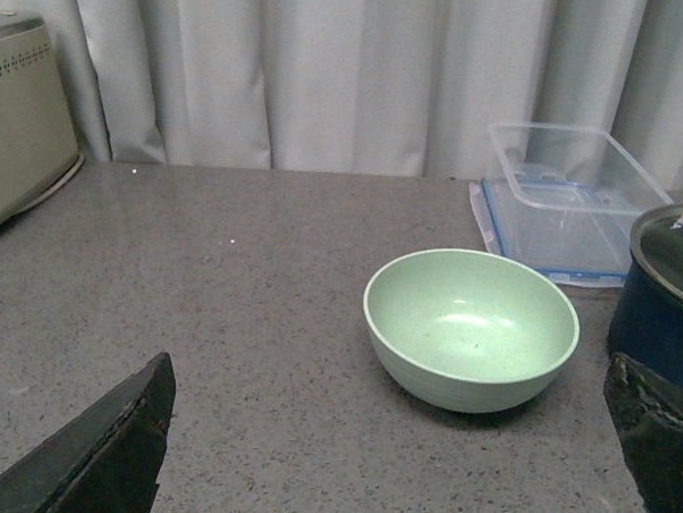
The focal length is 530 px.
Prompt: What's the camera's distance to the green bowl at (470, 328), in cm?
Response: 39.5 cm.

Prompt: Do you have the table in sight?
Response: Yes.

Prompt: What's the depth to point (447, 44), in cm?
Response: 58.4 cm.

